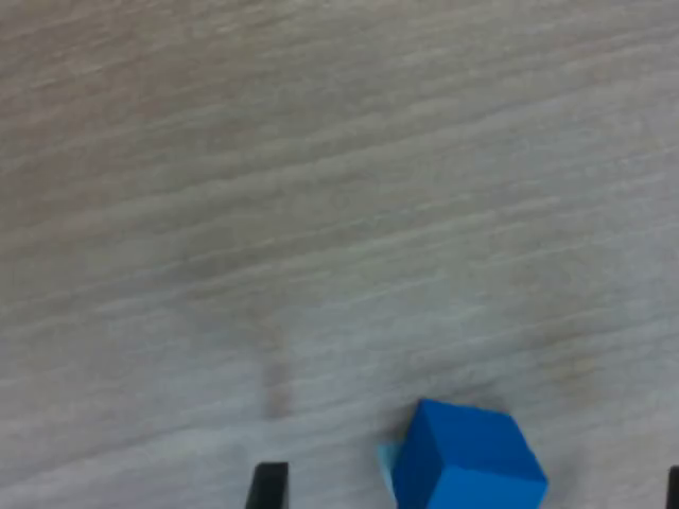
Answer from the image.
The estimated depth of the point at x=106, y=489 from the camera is 166 mm.
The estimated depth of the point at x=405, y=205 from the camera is 143 mm.
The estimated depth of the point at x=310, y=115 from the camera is 133 mm.
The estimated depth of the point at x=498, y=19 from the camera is 129 mm.
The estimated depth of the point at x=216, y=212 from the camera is 140 mm.
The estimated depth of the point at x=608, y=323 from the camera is 159 mm.
